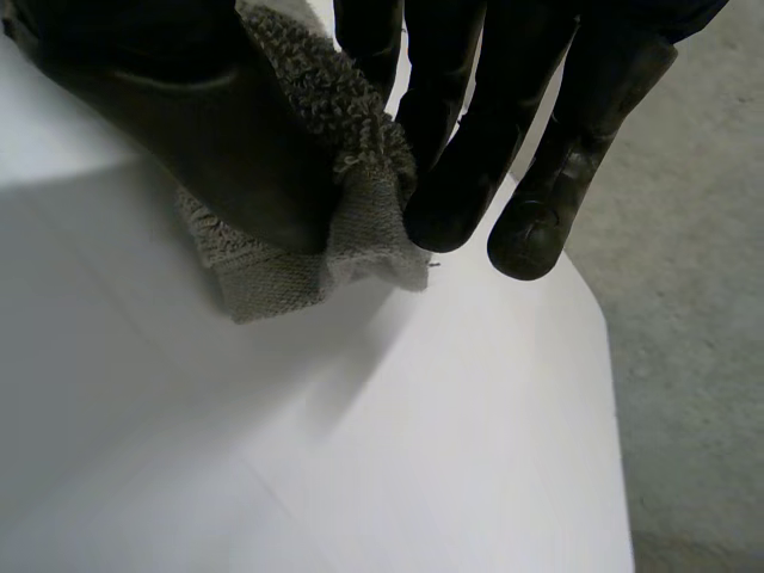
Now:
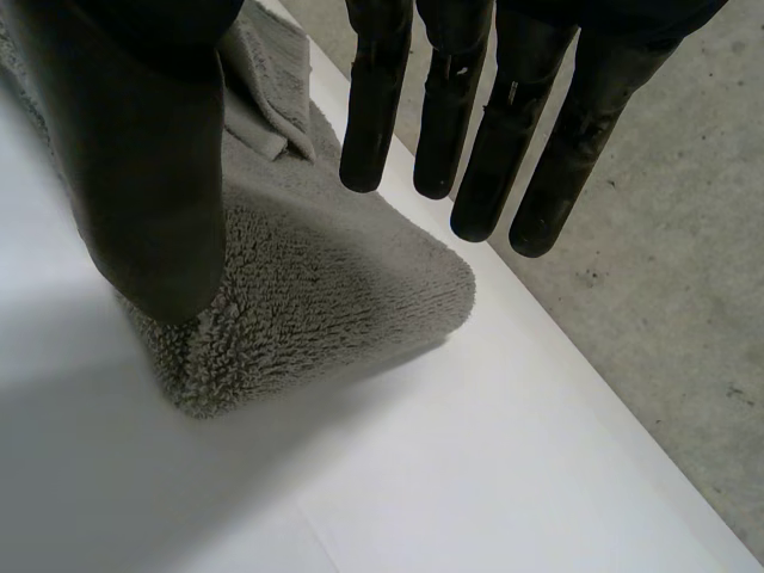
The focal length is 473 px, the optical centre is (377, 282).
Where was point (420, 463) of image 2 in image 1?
out of view
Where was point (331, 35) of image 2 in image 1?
out of view
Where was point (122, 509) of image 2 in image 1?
out of view
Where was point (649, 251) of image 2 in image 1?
out of view
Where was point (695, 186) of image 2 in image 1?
out of view
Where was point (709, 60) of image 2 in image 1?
out of view
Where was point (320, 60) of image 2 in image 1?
out of view
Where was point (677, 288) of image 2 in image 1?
out of view
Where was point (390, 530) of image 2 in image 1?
out of view
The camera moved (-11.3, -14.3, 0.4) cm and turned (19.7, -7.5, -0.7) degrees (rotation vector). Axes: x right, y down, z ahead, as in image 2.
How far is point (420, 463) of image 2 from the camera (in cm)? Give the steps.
Match in image 1: out of view, so can't triangulate
Depth by eye: about 20.8 cm
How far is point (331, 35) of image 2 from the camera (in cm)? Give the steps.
Match in image 1: out of view, so can't triangulate
Depth by eye: about 77.1 cm
